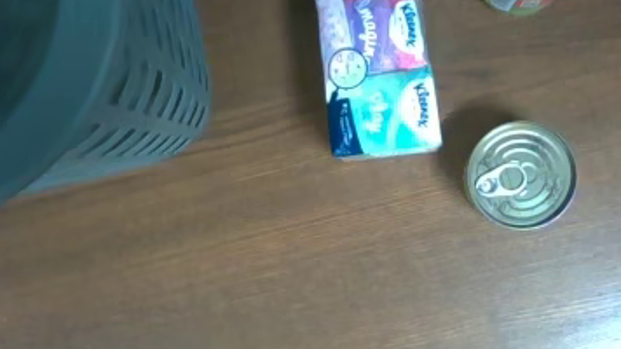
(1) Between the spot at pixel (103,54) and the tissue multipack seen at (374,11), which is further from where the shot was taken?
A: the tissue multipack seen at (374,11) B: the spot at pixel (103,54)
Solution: A
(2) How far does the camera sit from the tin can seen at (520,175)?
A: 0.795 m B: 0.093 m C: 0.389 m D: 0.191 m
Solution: C
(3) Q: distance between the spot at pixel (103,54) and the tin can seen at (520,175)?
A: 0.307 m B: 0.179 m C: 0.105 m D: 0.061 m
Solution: A
